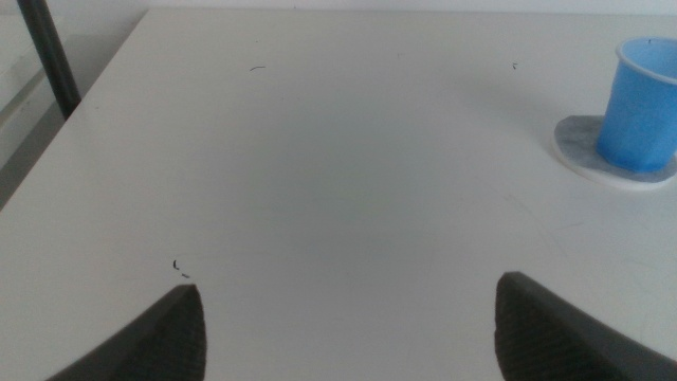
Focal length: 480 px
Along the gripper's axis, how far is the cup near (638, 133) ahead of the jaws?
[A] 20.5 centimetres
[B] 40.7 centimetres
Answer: [A]
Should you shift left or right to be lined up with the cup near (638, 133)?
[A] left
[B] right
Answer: [B]
